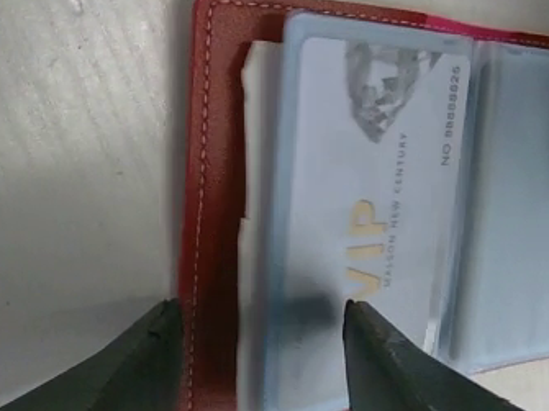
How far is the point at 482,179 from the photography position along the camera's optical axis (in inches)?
6.91

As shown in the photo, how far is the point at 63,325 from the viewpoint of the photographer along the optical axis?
13.6 centimetres

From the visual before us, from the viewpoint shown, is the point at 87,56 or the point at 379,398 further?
the point at 87,56

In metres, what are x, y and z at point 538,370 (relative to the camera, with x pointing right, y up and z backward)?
(0.091, -0.057, -0.220)

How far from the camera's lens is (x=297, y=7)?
0.148 m

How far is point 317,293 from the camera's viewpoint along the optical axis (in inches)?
6.04

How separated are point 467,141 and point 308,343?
2.70 inches

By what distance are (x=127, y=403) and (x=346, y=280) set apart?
0.255 ft

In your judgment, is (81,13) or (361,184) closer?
(81,13)

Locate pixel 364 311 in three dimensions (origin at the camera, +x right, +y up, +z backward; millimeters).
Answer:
(18, -22, -131)

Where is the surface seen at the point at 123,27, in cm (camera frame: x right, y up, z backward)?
(-3.1, 3.6, -13.3)

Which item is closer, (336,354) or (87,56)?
(87,56)

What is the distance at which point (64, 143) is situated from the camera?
0.131 metres

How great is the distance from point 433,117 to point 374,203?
0.088ft

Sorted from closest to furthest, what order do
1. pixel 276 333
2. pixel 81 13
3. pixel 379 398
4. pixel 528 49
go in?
pixel 379 398 < pixel 81 13 < pixel 276 333 < pixel 528 49

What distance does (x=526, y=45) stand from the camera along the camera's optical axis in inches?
7.39

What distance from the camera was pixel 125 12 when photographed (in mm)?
133

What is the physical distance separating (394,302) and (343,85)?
0.058 metres

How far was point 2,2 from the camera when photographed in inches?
4.78

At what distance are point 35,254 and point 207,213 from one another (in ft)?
0.123

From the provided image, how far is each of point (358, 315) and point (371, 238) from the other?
34mm

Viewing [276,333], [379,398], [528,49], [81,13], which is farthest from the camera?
[528,49]

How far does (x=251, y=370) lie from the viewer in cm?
15.4
